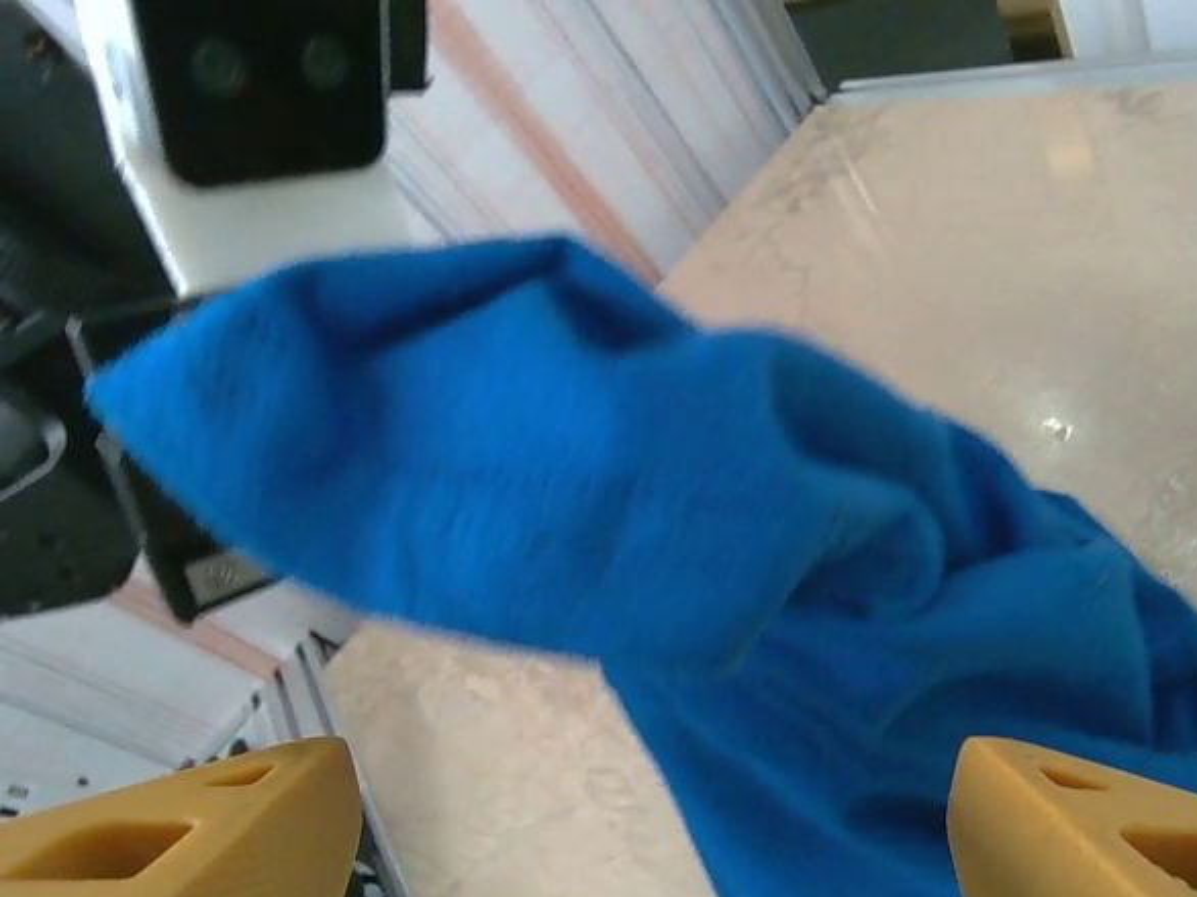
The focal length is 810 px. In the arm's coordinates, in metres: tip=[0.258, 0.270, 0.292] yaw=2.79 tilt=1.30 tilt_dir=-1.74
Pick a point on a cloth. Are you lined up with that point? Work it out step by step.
Cloth: at (483, 440)
Going straight down, the gripper lands: below the picture
Offset right in the picture ~ -0.002 m
Offset up in the picture ~ 0.030 m
Picture right, in the arm's axes = (cos(yaw), sin(yaw)) = (cos(2.79), sin(2.79)) = (-0.939, 0.344)
Picture up, in the arm's axes = (-sin(yaw), cos(yaw)) = (-0.344, -0.939)
Move = offset right * picture right + offset up * picture up = -0.002 * (-0.939, 0.344) + 0.030 * (-0.344, -0.939) = (-0.008, -0.029) m
Target = tip + move = (0.258, 0.270) + (-0.008, -0.029) = (0.250, 0.241) m
Length of the move = sqrt((-0.008)**2 + (-0.029)**2) = 0.030 m
Lined up (within 0.02 m)? 0.030 >= 0.02, so no
